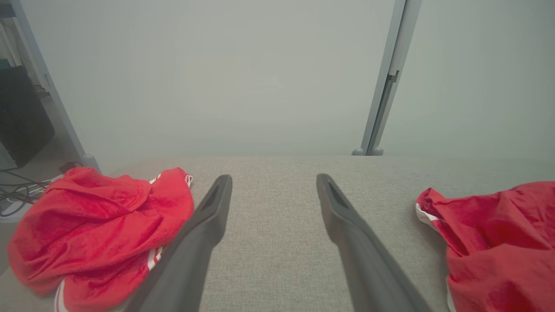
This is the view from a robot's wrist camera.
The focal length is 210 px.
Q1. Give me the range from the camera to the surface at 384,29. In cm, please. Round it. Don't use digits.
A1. Fifty-eight centimetres

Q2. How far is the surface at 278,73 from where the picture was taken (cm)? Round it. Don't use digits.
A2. Sixty-three centimetres

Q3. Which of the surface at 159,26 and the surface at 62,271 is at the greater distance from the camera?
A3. The surface at 159,26

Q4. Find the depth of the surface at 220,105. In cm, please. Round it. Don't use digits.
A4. Sixty-seven centimetres

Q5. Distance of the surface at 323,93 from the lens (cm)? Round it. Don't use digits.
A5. Sixty-seven centimetres

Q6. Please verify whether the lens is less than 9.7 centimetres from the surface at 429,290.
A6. No

